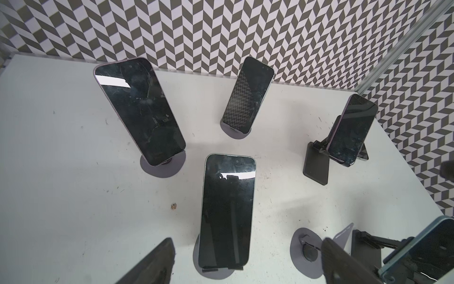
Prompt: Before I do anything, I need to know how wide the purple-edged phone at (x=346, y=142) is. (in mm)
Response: 69 millimetres

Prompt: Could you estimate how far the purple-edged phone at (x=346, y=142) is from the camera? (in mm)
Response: 375 millimetres

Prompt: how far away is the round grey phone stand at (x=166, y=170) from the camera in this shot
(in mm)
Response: 334 millimetres

